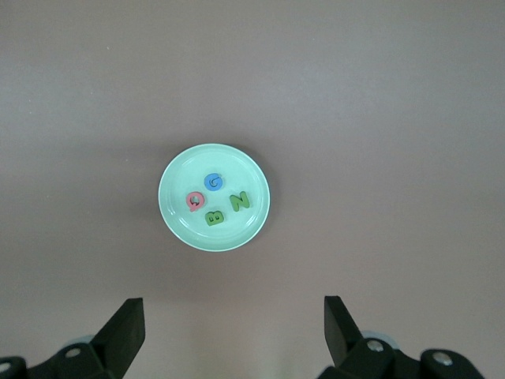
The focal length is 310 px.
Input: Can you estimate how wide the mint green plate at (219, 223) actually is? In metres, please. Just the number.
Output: 0.197
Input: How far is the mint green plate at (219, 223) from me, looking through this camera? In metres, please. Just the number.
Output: 0.575
